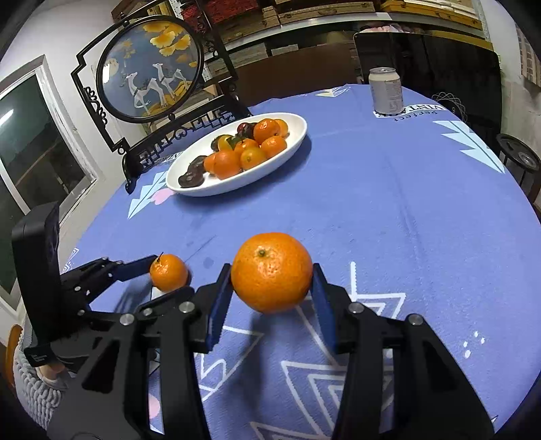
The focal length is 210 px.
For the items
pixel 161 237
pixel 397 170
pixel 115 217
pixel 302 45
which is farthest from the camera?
pixel 302 45

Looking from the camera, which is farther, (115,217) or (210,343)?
(115,217)

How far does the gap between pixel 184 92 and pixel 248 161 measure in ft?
1.17

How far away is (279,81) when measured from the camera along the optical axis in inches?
39.63

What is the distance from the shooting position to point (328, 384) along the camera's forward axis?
0.09 m

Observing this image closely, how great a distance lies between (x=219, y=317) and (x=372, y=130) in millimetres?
340

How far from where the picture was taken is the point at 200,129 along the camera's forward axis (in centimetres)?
51.8

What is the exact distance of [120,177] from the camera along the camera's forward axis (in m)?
1.19

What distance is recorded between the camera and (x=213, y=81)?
106.6 cm

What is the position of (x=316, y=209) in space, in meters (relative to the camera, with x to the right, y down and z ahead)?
(0.047, -0.005, 0.210)

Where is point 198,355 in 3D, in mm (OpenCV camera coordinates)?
(-60, 117, 135)

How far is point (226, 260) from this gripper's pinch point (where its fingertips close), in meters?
0.09

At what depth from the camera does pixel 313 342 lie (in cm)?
12.0

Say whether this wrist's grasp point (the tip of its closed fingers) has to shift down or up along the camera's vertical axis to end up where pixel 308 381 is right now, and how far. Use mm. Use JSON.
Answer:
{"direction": "down", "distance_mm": 71}

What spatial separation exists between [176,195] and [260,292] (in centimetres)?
30.4

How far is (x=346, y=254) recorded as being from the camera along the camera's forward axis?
16.2 cm

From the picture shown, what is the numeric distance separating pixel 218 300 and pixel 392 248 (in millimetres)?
140

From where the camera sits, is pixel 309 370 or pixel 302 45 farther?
pixel 302 45

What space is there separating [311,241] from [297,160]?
0.492 ft

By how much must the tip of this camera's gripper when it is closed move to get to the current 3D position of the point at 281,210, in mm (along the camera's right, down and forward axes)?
(11, -42, 99)

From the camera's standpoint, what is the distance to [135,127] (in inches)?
49.41

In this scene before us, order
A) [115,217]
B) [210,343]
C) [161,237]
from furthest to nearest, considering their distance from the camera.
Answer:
[115,217] > [161,237] > [210,343]

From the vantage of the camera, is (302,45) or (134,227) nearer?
(134,227)

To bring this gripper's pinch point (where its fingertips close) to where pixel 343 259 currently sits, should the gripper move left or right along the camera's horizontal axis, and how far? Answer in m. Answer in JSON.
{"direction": "right", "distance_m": 0.058}

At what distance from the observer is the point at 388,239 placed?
0.15 m

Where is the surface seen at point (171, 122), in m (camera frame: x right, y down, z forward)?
(-0.264, -0.247, 0.468)

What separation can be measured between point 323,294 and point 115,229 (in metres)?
0.43
